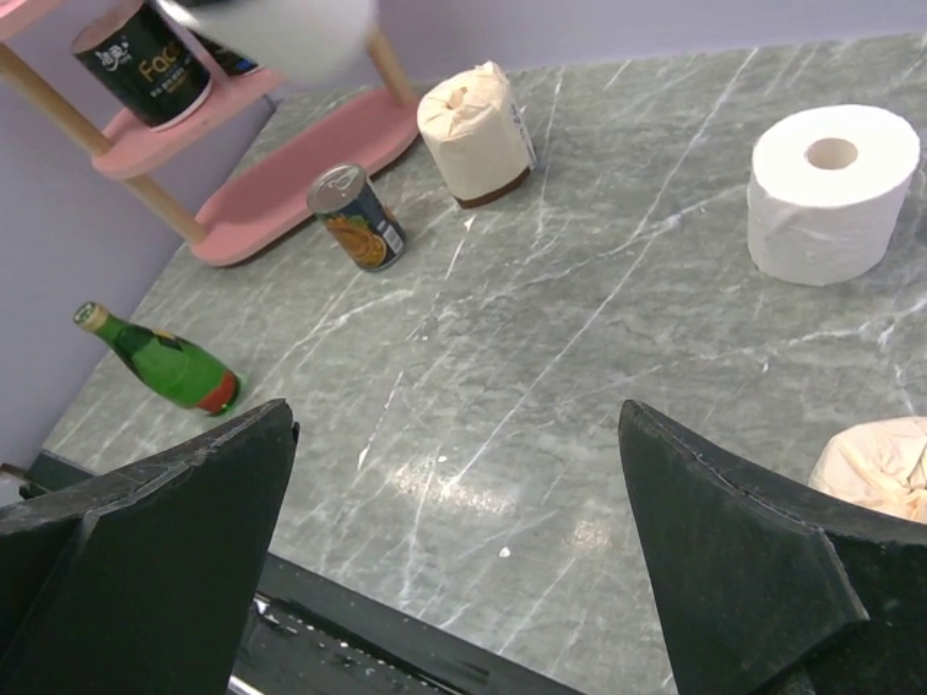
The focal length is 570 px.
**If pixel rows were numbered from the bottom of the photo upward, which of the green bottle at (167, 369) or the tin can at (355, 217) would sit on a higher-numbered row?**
the tin can

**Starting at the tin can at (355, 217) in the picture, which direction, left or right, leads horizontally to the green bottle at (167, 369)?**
left

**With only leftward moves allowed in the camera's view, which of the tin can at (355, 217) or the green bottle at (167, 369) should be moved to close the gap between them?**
the tin can

